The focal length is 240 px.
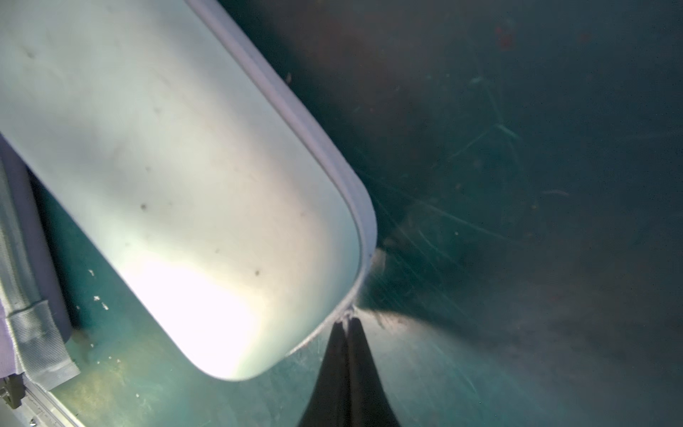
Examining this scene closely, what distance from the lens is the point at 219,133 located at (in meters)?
0.066

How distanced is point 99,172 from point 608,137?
0.497 feet

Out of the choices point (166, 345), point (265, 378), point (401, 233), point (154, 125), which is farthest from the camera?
point (166, 345)

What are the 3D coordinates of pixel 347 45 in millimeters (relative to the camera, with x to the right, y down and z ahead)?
(2, -50, 82)

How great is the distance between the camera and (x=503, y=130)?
74 mm

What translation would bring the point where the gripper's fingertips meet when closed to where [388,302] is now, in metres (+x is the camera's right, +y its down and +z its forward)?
(0.019, -0.011, 0.005)

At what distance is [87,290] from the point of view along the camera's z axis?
0.605ft

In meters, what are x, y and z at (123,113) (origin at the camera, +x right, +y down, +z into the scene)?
(-0.063, -0.024, 0.069)

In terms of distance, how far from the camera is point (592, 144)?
68 mm

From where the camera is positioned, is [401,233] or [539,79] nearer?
[539,79]

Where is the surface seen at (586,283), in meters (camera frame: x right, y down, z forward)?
(0.078, 0.024, 0.076)

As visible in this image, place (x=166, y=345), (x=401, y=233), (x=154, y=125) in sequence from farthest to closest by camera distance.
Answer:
(x=166, y=345)
(x=401, y=233)
(x=154, y=125)

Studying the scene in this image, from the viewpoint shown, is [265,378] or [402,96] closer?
[402,96]

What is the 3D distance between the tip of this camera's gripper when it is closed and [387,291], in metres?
0.025

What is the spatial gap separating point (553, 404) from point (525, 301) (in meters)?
0.040

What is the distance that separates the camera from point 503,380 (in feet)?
0.301

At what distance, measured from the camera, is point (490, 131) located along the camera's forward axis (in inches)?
2.94

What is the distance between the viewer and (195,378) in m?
0.161

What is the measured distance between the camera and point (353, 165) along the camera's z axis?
0.091 meters

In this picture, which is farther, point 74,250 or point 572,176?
point 74,250

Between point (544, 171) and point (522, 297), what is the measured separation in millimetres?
41

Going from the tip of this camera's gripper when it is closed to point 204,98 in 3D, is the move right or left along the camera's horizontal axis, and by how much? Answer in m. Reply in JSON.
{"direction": "left", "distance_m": 0.038}

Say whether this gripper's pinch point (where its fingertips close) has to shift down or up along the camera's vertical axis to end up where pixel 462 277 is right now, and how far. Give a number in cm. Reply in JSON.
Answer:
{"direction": "up", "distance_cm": 2.5}

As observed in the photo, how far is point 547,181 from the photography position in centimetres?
7.3

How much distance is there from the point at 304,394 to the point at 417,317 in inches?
3.18

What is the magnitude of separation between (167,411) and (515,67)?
28.6cm

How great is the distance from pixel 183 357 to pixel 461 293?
17.8cm
